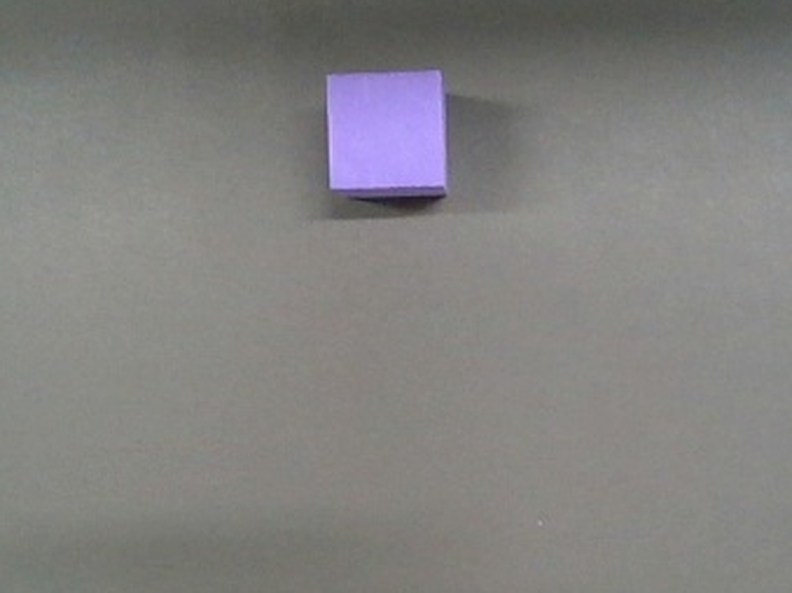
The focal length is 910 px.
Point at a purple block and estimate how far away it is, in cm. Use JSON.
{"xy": [388, 152], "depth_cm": 47.7}
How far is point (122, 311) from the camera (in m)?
0.557
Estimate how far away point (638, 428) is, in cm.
55.6
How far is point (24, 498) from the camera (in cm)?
57.5
